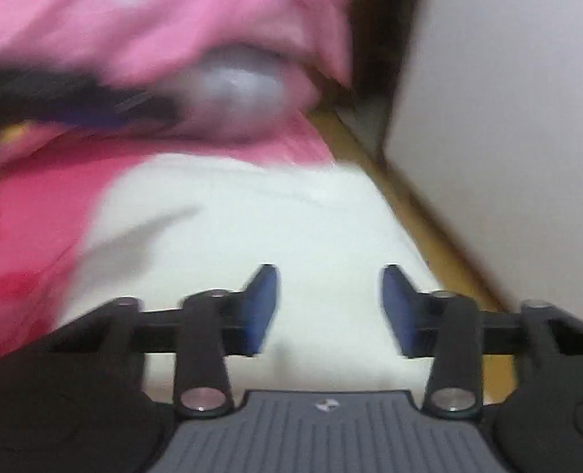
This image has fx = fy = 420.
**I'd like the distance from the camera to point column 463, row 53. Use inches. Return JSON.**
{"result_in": 52}

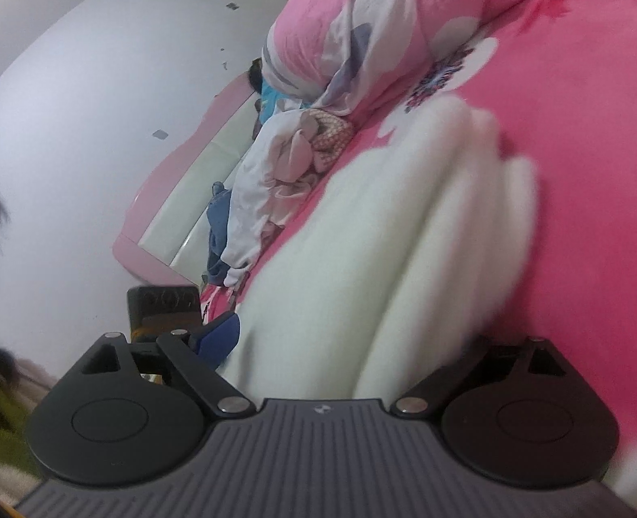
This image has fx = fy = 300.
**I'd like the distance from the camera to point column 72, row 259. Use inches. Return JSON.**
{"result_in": 46}

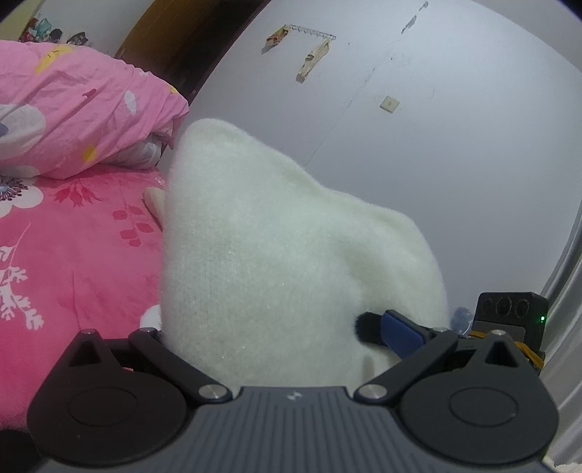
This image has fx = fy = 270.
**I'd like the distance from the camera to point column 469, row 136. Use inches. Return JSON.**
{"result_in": 46}

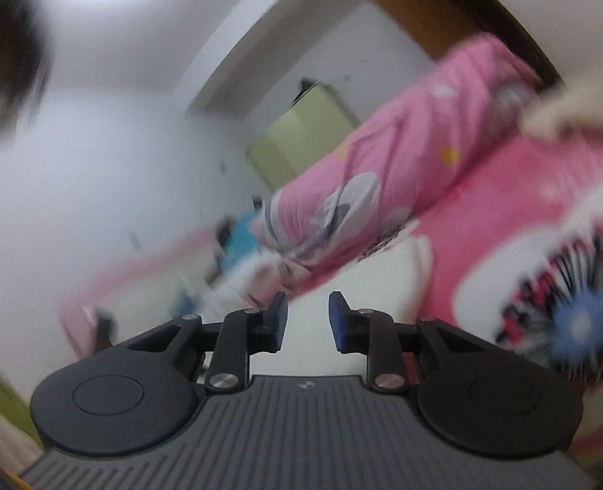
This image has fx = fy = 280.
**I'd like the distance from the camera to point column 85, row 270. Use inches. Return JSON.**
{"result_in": 48}

